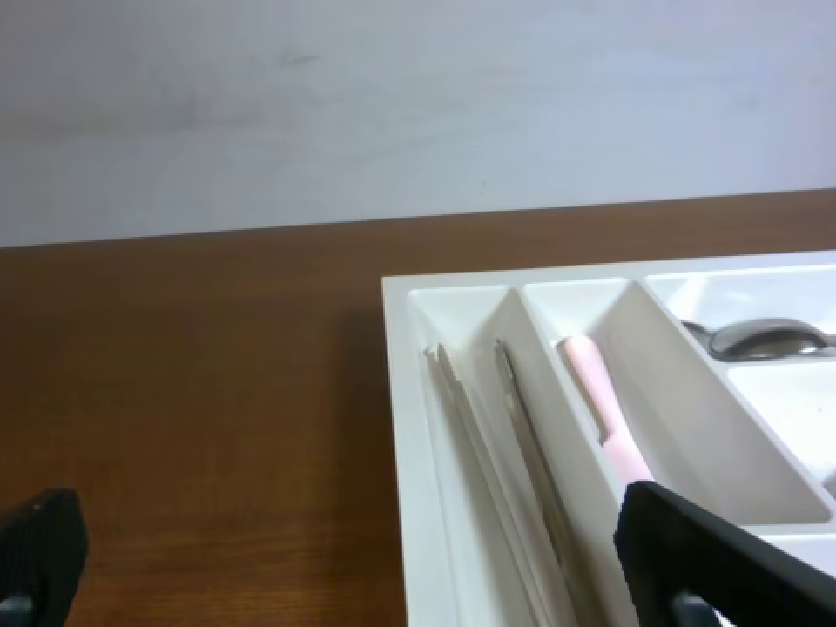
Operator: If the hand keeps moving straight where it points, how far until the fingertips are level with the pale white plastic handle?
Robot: 26.3 cm
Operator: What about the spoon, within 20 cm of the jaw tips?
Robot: No
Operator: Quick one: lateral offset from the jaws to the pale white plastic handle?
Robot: Right by 15.6 cm
